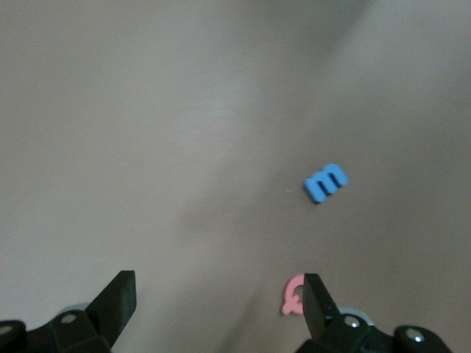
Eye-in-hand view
Prompt: How far do I shift left or right to line up with the pink letter seen at (294, 296) in mm?
Response: right: 59 millimetres

Prompt: Distance the end effector must still advance to draw even with the pink letter seen at (294, 296) in mm?
Response: 78 millimetres

